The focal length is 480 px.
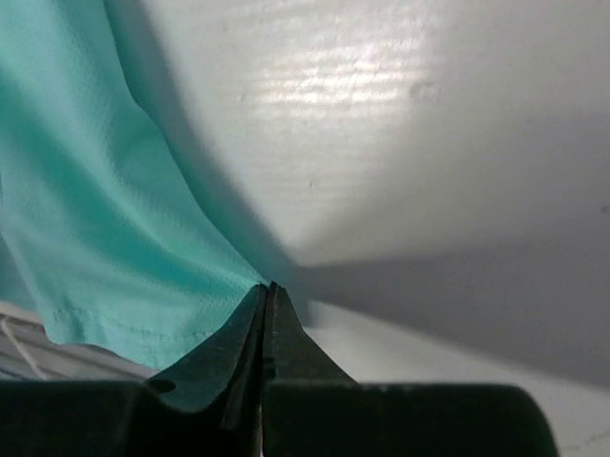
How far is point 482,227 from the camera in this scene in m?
0.111

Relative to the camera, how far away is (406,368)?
5.89 inches

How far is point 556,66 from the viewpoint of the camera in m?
0.086

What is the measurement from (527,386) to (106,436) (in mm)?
127

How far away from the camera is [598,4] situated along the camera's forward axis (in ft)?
0.259

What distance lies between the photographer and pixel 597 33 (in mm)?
81

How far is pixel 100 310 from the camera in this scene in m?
0.197

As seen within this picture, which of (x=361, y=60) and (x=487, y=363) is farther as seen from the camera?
(x=487, y=363)

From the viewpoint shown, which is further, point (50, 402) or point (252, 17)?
point (252, 17)

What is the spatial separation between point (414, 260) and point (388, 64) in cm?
5.0

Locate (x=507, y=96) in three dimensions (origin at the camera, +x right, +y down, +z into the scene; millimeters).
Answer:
(38, -25, 93)

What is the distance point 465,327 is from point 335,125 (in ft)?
0.209

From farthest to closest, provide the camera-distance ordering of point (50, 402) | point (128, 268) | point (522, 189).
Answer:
1. point (128, 268)
2. point (522, 189)
3. point (50, 402)

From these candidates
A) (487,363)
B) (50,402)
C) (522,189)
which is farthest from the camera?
(487,363)

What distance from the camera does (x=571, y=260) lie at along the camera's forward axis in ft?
0.344

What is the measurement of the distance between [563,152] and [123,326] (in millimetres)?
168

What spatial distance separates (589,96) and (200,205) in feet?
0.353

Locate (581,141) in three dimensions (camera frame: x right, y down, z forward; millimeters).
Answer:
(51, -16, 91)

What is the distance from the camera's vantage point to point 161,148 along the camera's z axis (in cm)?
14.4

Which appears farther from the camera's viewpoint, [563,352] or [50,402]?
[563,352]

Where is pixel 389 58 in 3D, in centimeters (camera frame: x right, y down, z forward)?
(1.7, -3.5, 9.9)

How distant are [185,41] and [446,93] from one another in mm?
66

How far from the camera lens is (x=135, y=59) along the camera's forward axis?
0.132 m
